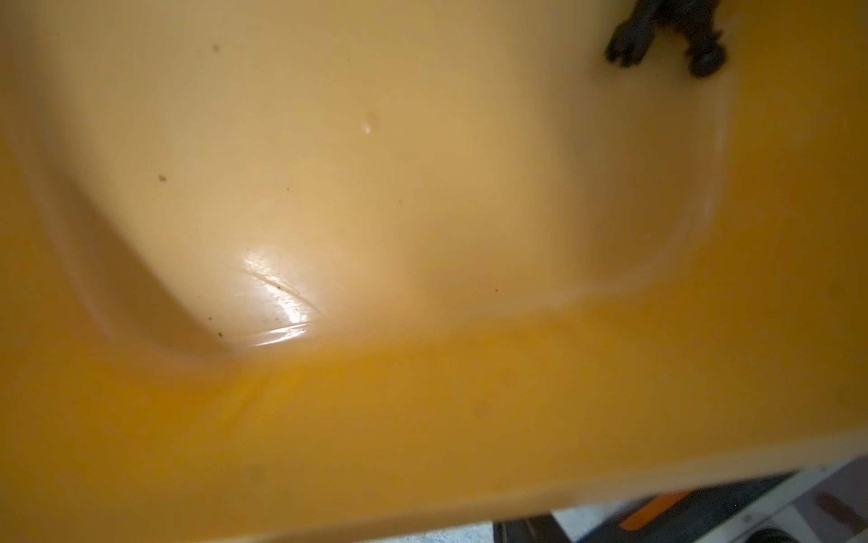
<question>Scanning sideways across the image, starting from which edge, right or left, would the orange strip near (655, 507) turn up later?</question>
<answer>left</answer>
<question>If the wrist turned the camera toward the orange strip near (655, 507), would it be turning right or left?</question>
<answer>right</answer>
